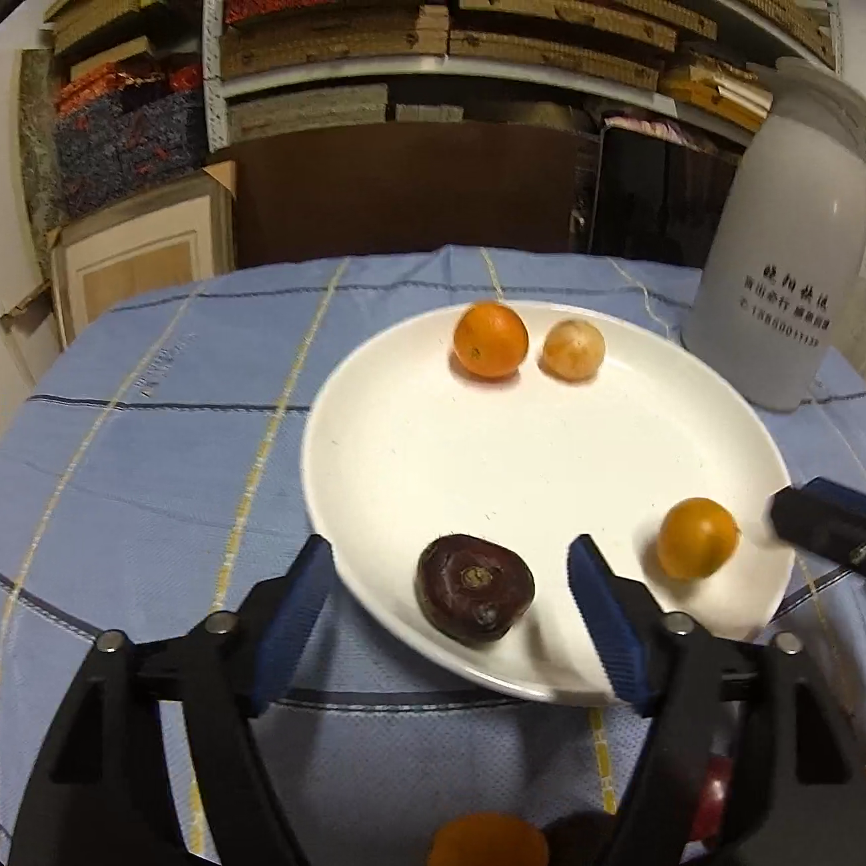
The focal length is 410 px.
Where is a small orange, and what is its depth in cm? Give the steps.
Pixel: (489, 332)
Edges: (474, 374), (508, 306)
Size in pixels = sqrt((508 - 474)^2 + (374 - 306)^2) = 76 px
True size ≈ 4.6 cm
Distance from the camera = focal length * true size / size in pixels = 410 * 4.6 / 76 = 24.8 cm
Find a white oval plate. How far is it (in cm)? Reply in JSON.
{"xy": [416, 452], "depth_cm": 21.5}
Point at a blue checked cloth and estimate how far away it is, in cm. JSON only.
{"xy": [379, 747], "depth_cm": 11.8}
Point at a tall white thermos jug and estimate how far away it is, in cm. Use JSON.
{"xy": [741, 308], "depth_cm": 24.7}
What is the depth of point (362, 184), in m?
0.800
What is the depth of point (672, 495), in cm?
19.9
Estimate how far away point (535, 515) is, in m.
0.191
